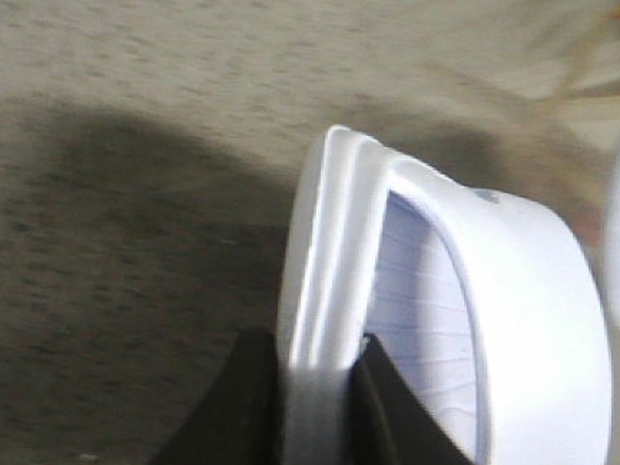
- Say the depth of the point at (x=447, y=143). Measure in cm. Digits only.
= 41.9
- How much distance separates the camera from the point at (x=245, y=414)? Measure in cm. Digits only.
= 8.7
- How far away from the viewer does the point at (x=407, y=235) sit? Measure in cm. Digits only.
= 15.2
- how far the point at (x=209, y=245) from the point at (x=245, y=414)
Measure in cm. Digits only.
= 16.0
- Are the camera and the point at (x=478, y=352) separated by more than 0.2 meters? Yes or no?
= no
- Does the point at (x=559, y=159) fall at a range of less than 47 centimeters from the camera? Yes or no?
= no
